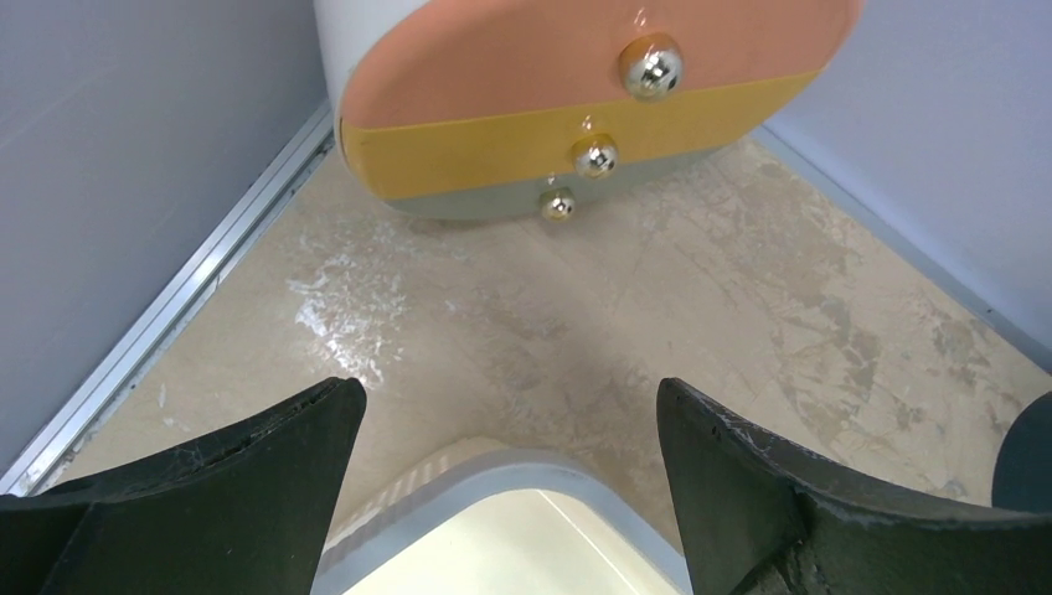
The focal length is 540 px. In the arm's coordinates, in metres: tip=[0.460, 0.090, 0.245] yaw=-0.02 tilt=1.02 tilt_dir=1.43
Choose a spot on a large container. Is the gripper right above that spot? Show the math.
Large container: at (520, 104)
Going straight down, the gripper lands at: (456, 391)
Offset right in the picture ≈ 0.011 m
Offset up in the picture ≈ 0.112 m
Picture right, in the arm's axes = (cos(yaw), sin(yaw)) = (cos(-0.02), sin(-0.02)) = (1.000, -0.020)
Picture up, in the arm's axes = (-sin(yaw), cos(yaw)) = (0.020, 1.000)
Move = offset right * picture right + offset up * picture up = 0.011 * (1.000, -0.020) + 0.112 * (0.020, 1.000) = (0.013, 0.112) m
Target = tip + move = (0.460, 0.090) + (0.013, 0.112) = (0.473, 0.202) m
Distance to move = sqrt(0.013^2 + 0.112^2) = 0.113 m
Lined up (within 0.02 m)? 0.113 >= 0.02, so no
